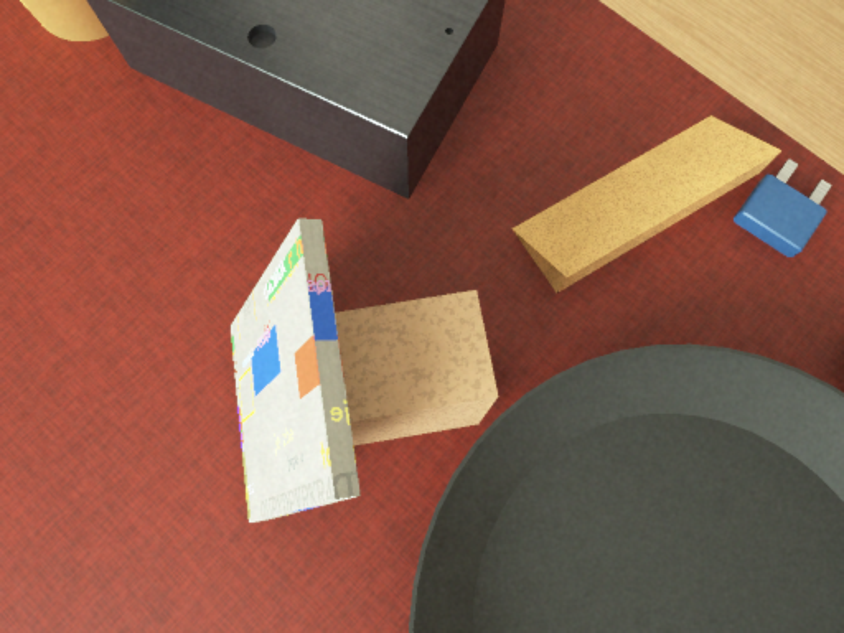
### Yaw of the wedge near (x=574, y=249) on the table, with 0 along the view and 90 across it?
Approximately 58°.

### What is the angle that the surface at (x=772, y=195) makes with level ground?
Approximately 0°.

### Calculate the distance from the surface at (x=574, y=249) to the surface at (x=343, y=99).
Approximately 5.7 inches.

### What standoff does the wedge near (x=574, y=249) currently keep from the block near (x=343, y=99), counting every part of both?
Approximately 2.5 inches.

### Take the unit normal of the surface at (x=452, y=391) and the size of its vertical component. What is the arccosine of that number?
Approximately 0°.

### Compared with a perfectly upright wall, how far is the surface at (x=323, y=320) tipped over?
Approximately 64°.

